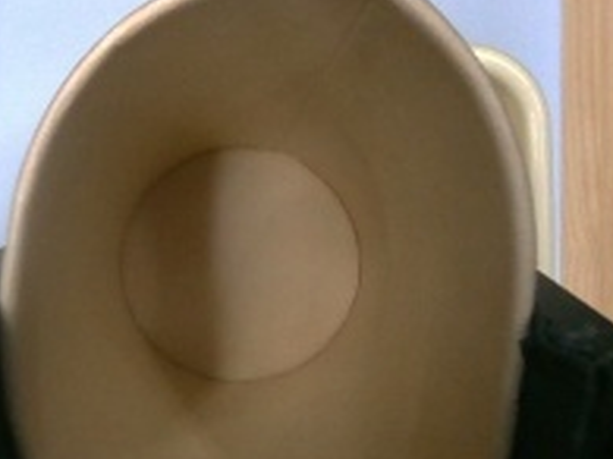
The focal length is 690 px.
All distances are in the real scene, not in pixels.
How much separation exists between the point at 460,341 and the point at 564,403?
0.75 inches

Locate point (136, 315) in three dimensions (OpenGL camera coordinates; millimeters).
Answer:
(-39, -20, -151)

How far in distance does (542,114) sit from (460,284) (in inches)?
6.66

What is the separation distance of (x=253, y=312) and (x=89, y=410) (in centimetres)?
7.3

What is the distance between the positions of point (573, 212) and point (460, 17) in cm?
13.2

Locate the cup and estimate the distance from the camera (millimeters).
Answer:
(275,297), 158 millimeters

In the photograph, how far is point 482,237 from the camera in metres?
0.087

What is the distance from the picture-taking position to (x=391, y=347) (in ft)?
0.388

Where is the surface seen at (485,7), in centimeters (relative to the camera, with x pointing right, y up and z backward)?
(9.6, 12.3, -41.3)

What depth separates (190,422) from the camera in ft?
0.404

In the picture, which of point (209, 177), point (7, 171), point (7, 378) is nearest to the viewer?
point (7, 378)

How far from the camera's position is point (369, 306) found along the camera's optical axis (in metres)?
0.143

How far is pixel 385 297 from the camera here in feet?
0.431

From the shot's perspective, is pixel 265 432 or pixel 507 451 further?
pixel 265 432

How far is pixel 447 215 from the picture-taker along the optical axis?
0.309ft

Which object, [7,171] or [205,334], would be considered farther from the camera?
[7,171]

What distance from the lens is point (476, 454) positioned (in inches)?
3.29

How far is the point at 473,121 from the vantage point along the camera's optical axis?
0.080m
